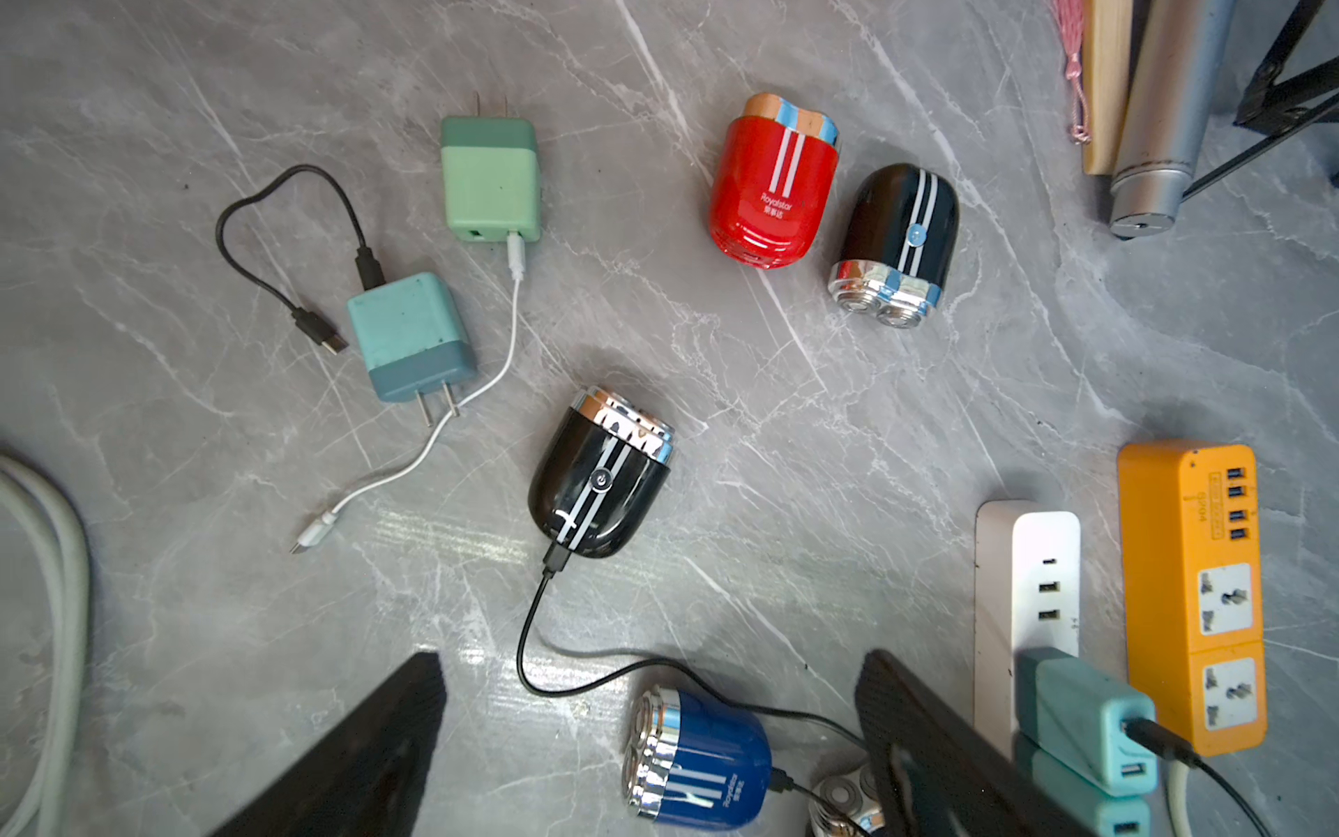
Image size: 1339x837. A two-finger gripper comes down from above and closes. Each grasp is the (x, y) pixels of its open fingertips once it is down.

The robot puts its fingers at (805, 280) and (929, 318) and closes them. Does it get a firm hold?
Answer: Yes

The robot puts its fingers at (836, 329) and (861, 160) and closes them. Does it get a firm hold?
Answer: Yes

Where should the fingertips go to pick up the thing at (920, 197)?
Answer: [[853, 173], [897, 342]]

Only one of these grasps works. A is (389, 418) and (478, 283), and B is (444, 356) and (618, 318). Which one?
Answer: A

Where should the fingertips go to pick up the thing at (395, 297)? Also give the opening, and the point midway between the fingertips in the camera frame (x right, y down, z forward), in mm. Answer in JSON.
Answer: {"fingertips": [[362, 380], [493, 333]], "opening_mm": 64, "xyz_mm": [-109, -25, 226]}

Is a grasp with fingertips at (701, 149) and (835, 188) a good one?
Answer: Yes

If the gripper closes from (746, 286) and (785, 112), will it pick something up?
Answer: Yes

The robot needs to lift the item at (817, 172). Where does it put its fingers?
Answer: [[693, 172], [830, 222]]

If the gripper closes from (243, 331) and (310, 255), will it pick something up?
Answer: Yes

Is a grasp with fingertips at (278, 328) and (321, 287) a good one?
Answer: Yes

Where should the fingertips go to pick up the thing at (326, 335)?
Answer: [[272, 332], [318, 280]]

